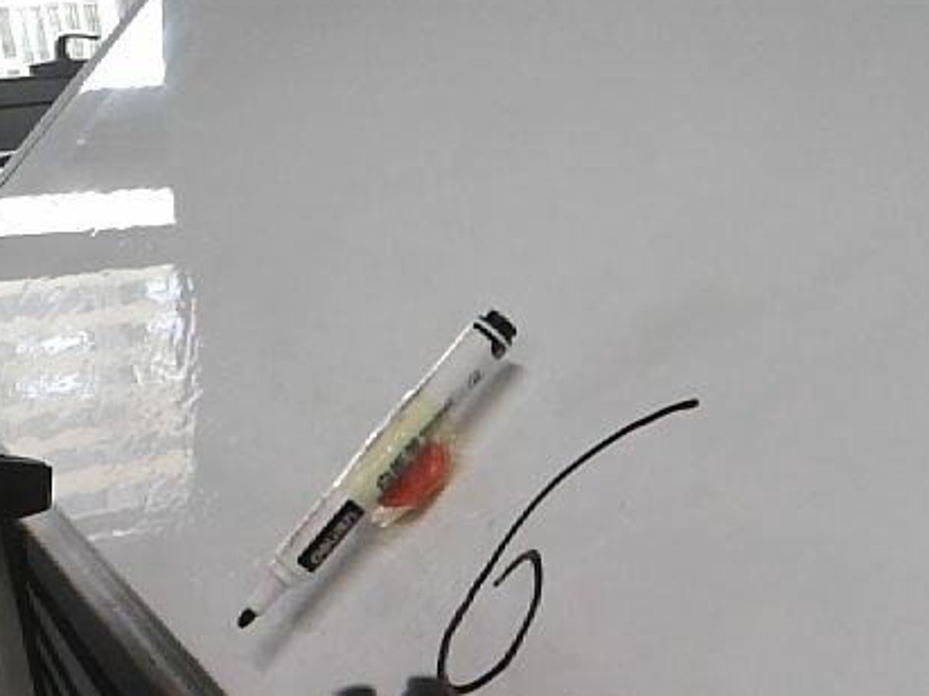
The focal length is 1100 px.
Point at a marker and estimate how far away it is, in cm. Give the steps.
Pixel: (485, 338)
Edges: (241, 626), (504, 317)
Apparent size = √((504 - 241)² + (626 - 317)²) = 406 px
Physical size ≈ 14.8 cm
Distance = focal length × physical size / apparent size = 1100 × 14.8 / 406 = 40.1 cm
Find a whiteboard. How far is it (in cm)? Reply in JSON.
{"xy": [785, 188], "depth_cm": 34.8}
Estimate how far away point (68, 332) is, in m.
0.676
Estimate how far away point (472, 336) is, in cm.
38.9
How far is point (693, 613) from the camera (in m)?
0.289
